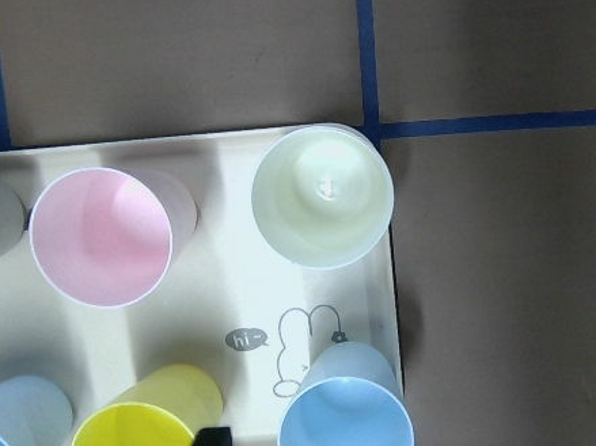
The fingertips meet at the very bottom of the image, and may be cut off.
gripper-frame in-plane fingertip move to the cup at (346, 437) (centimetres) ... left 3.7 and down 11.6
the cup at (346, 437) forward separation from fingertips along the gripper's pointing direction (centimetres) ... 23.6
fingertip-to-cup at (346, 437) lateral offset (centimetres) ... left 3.7
